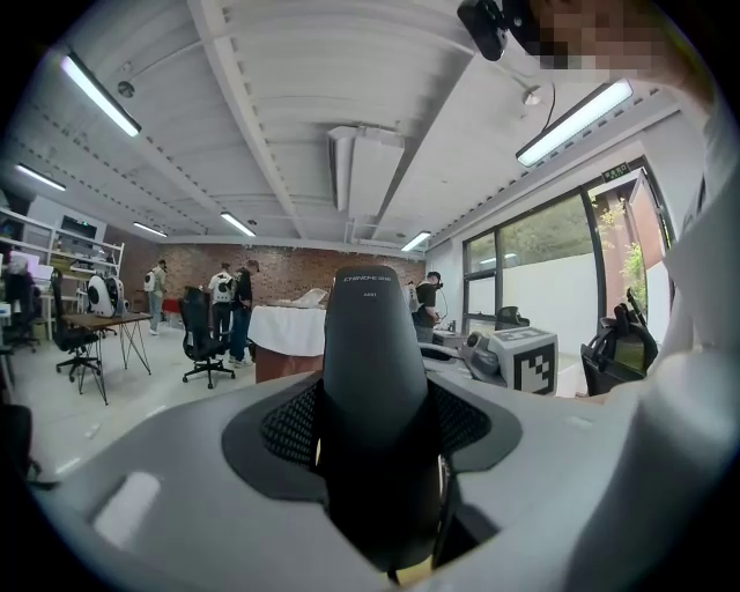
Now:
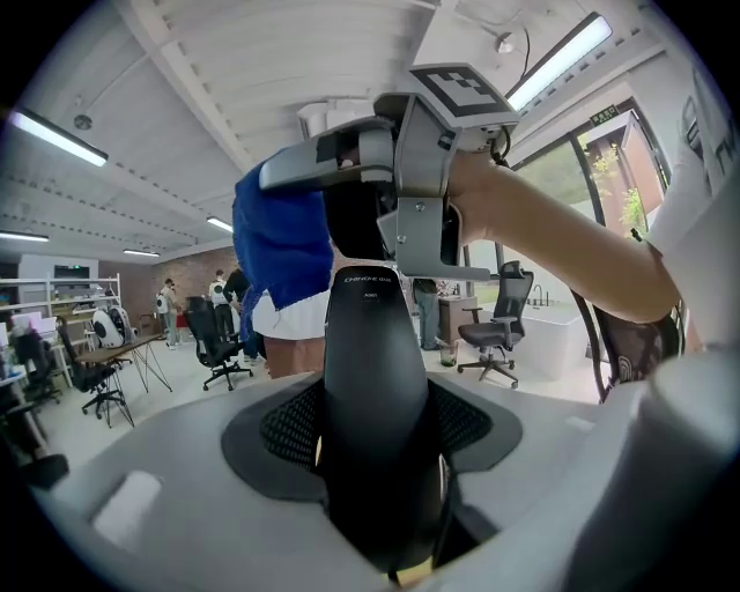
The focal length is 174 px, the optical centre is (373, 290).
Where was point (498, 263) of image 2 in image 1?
[496, 305]
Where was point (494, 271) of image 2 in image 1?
[491, 312]
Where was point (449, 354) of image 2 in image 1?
hidden
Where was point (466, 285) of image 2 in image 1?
[462, 322]
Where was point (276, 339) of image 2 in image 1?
[268, 350]
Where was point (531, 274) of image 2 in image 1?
[527, 321]
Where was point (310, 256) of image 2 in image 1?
moved
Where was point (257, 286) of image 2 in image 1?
moved
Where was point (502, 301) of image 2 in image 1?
hidden
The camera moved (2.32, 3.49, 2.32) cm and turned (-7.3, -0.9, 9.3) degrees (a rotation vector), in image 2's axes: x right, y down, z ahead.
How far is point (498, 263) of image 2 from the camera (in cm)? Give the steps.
Same point in image 1: (496, 305)
Lens distortion: too large to triangulate
Depth by eye ≈ 260.2 cm
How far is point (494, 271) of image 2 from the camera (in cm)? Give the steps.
Same point in image 1: (491, 312)
Lens distortion: too large to triangulate
Depth by eye ≈ 279.3 cm
